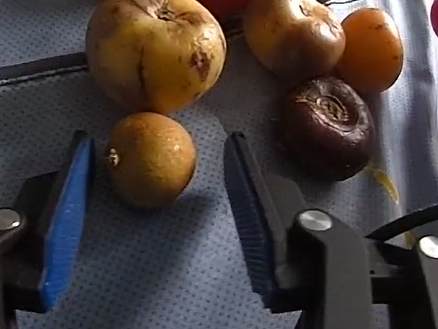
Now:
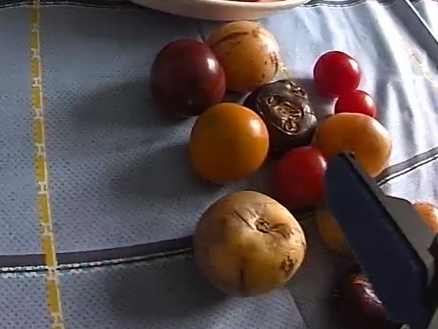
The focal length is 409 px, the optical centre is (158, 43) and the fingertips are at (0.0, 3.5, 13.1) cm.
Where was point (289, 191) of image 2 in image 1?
out of view
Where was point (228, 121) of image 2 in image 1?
out of view
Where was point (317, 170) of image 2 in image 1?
out of view
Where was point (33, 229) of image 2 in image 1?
out of view
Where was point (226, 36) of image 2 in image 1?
out of view
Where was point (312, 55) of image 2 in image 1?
out of view
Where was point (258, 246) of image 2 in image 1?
[158, 33]
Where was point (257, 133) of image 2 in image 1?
out of view
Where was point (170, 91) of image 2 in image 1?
out of view
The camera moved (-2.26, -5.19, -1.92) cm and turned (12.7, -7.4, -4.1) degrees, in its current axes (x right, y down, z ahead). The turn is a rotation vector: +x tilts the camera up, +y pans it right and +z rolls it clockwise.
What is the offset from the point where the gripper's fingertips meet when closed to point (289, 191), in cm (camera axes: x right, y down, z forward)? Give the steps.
Same point in image 1: out of view, so can't triangulate
Depth by eye: about 18.0 cm
Right of the camera: about 6.3 cm
Down from the camera: about 7.1 cm
From the fingertips = (right, down, depth) - fingertips = (6.3, 7.1, 18.0) - (0.0, 3.5, 13.1) = (6.3, 3.6, 4.9) cm
Between the fingers? no
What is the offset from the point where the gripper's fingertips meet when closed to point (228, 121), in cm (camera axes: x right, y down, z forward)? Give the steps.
Same point in image 1: out of view, so can't triangulate
Depth by eye: about 18.2 cm
Right of the camera = (x - centre x) * depth / focal length = (228 - 158) * 18.2 / 409 = 3.1 cm
Down from the camera = (y - centre y) * depth / focal length = (121 - 43) * 18.2 / 409 = 3.5 cm
From the fingertips = (right, down, depth) - fingertips = (3.1, 3.5, 18.2) - (0.0, 3.5, 13.1) = (3.1, 0.0, 5.1) cm
Between the fingers? no
